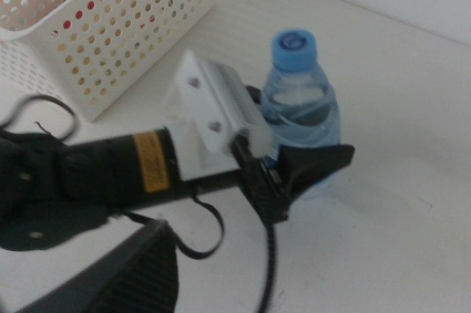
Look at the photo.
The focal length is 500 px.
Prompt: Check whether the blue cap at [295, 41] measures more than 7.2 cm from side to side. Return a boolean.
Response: false

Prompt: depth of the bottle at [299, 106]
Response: Close to 37.0 cm.

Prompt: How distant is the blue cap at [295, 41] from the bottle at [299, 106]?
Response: 4.8 cm or so.

